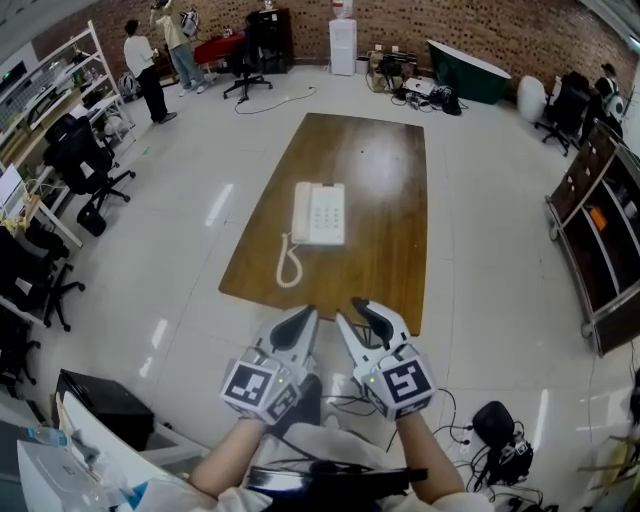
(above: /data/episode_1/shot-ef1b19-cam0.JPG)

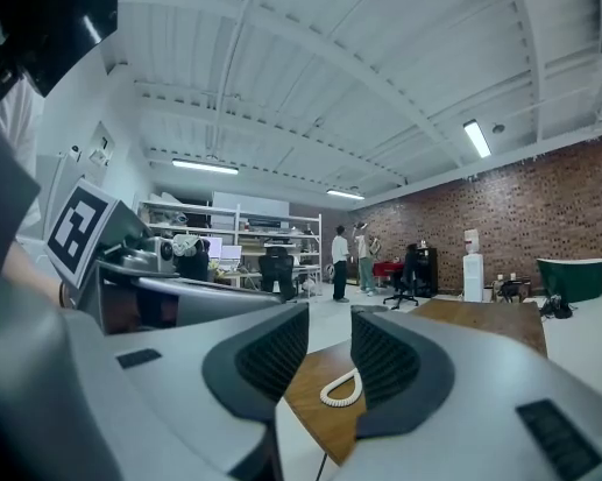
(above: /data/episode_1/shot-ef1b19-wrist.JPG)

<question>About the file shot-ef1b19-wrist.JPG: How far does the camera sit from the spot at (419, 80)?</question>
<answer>3.9 ft.</answer>
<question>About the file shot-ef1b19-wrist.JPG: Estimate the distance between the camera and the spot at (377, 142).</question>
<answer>8.1 ft.</answer>
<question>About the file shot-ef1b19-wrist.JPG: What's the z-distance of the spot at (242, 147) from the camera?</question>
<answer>9.4 ft.</answer>
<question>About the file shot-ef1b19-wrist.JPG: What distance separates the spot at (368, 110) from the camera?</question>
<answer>5.9 ft.</answer>
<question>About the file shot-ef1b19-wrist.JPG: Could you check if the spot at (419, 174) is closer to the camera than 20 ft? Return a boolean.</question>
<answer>True</answer>
